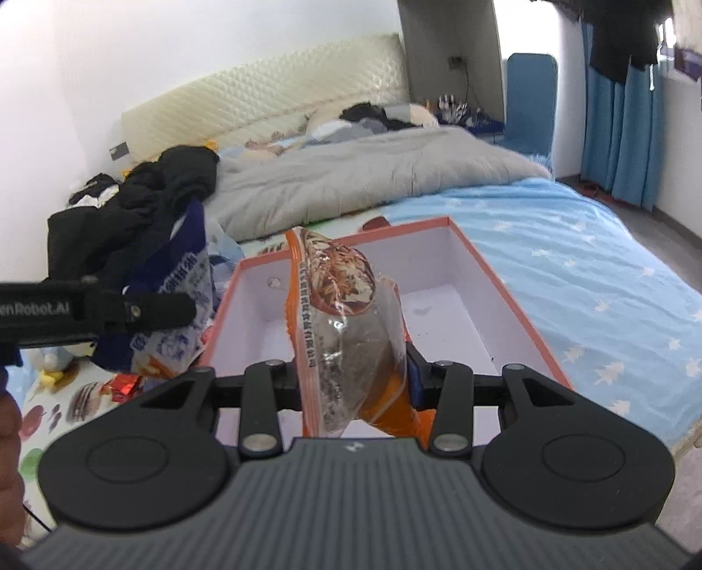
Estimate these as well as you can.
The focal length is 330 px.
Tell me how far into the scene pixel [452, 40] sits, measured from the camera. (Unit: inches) 61.8 in
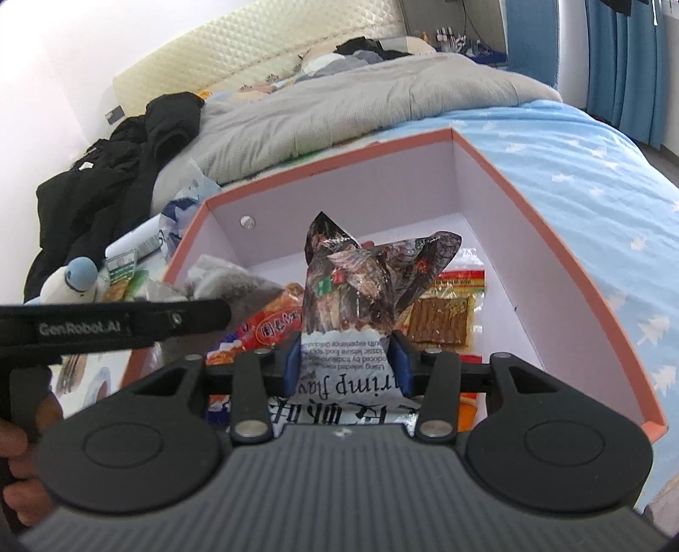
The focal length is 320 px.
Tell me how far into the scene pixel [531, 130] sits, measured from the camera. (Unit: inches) 18.7 in
